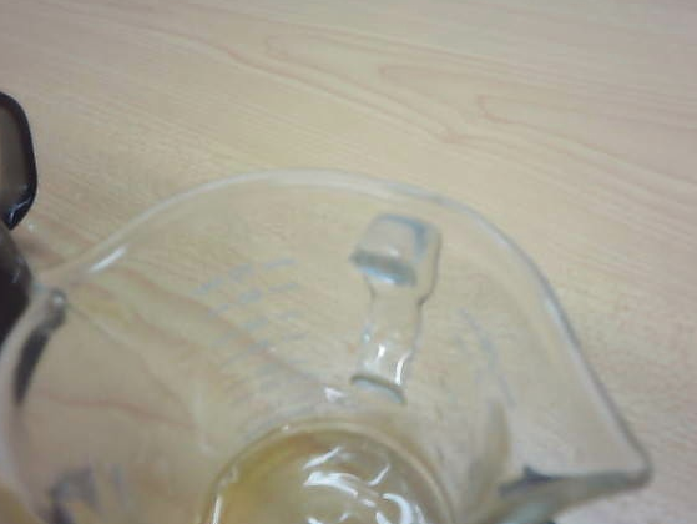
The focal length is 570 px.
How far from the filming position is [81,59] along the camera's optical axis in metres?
0.271

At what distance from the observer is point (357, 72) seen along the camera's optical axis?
25.3 centimetres

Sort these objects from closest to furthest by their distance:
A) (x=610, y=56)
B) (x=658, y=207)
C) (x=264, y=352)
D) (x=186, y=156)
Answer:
(x=264, y=352) → (x=658, y=207) → (x=186, y=156) → (x=610, y=56)

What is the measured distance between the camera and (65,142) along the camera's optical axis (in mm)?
213

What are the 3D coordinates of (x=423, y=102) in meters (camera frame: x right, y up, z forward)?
(0.030, 0.065, 0.230)

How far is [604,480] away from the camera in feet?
0.367

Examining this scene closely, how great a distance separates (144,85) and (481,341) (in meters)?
0.187

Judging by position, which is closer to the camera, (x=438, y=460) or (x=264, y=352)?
(x=438, y=460)

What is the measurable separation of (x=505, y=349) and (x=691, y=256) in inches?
2.48

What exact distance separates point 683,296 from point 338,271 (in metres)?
0.092

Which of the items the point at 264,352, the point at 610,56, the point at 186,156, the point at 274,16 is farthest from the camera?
the point at 274,16

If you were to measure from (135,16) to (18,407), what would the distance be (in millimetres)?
248

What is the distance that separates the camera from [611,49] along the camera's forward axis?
10.43 inches

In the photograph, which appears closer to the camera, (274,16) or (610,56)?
(610,56)

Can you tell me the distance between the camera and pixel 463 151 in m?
0.203

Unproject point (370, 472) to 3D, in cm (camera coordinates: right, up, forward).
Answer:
(0.5, -4.5, 12.2)

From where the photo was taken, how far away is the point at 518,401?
133 mm

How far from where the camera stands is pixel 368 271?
0.540 ft

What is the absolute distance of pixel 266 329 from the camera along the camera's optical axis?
0.152 m

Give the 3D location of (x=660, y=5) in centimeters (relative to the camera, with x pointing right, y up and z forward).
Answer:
(16.9, 13.9, 30.5)

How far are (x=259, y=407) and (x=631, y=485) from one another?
0.265 feet

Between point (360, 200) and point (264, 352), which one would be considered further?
point (360, 200)

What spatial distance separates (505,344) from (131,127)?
0.163m
